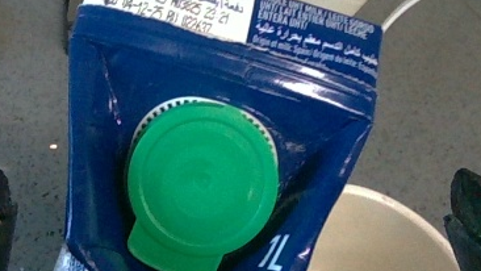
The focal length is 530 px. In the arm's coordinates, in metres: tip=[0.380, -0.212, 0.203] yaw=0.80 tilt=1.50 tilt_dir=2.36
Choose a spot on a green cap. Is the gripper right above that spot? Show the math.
Green cap: at (203, 167)
Where the gripper would land: (217, 185)
Gap right in the image ≈ -0.004 m
Gap up in the image ≈ 0.002 m
Image right, in the arm's axes = (cos(yaw), sin(yaw)) = (cos(0.80), sin(0.80)) = (0.697, 0.717)
Image up, in the arm's axes = (-sin(yaw), cos(yaw)) = (-0.717, 0.697)
Move = gap right * image right + gap up * image up = -0.004 * (0.697, 0.717) + 0.002 * (-0.717, 0.697) = (-0.004, -0.001) m
Target = tip + move = (0.380, -0.212) + (-0.004, -0.001) = (0.376, -0.213) m
Distance to move = sqrt((-0.004)^2 + (-0.001)^2) = 0.004 m
Lined up (within 0.02 m)? 0.004 < 0.02, so yes
